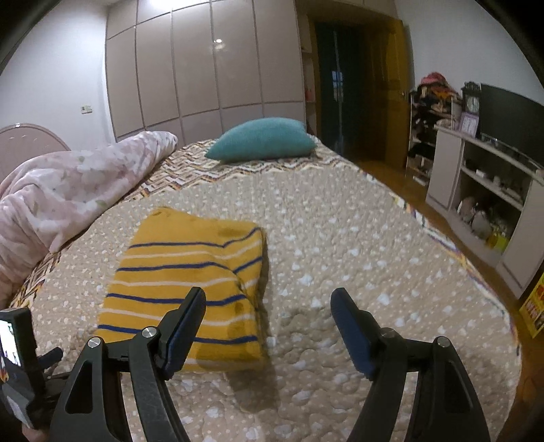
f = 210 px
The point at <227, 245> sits 0.25 m from the camera.
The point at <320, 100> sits 2.46 m from the camera.
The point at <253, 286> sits 0.22 m from the camera.
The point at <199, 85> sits 1.60 m from the camera.
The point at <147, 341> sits 0.06 m from the camera.
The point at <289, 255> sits 0.31 m from the camera.
